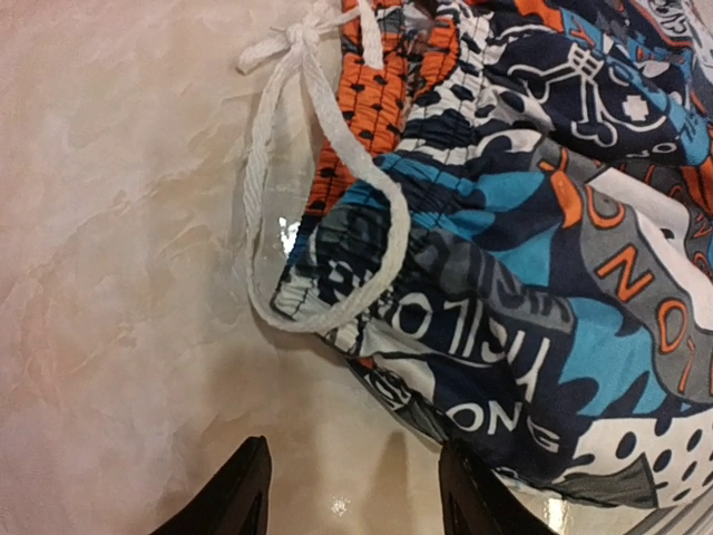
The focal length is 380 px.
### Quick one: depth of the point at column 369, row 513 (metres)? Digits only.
0.125

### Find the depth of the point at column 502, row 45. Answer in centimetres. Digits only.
13.4

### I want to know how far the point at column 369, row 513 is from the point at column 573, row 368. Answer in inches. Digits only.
3.7

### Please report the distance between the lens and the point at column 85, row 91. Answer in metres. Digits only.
0.127

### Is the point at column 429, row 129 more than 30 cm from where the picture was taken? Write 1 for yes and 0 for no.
0

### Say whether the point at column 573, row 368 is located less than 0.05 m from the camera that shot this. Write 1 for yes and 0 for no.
0

